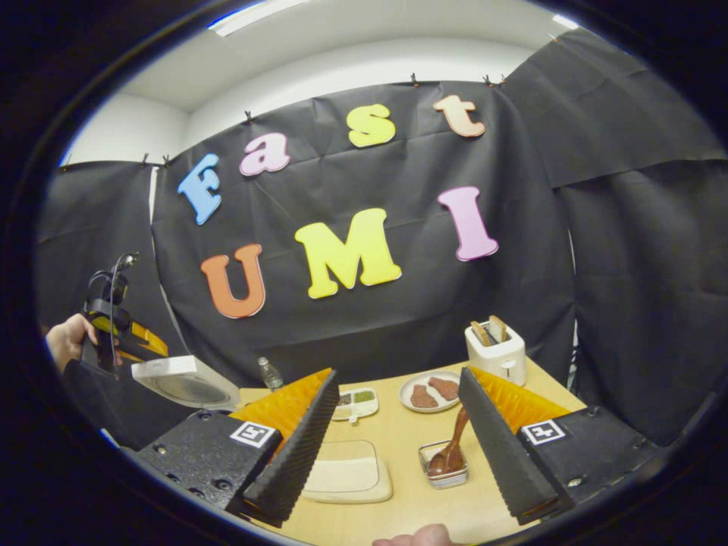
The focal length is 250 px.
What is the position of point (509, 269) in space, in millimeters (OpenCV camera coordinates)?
(567, -18, 834)

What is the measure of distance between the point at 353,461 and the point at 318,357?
0.532 m

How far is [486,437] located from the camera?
75 millimetres

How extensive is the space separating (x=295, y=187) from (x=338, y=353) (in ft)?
2.546

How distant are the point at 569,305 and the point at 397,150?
1.074 metres

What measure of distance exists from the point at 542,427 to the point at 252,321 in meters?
1.039

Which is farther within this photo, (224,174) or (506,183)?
(224,174)

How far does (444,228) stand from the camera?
33.85 inches

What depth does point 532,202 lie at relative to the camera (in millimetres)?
803

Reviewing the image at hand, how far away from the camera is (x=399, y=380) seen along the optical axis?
754mm

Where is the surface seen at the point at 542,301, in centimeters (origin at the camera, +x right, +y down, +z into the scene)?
(73.3, 13.3, 80.8)

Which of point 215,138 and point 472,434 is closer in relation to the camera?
point 472,434

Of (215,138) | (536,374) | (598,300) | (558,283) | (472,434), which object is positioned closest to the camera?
(472,434)

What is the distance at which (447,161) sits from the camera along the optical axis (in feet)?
2.849

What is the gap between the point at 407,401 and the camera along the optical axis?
61.0 cm

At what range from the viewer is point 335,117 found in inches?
35.92

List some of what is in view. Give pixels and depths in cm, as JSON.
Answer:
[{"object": "wooden spoon", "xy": [453, 447], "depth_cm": 30.1}]

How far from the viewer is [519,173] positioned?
2.665ft
